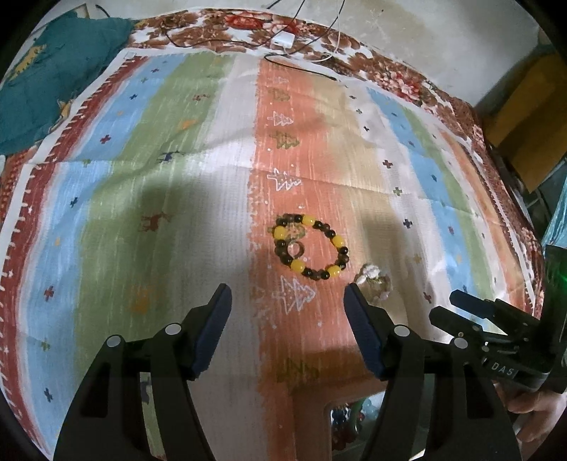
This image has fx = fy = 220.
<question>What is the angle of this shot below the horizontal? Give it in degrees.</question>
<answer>About 60°.</answer>
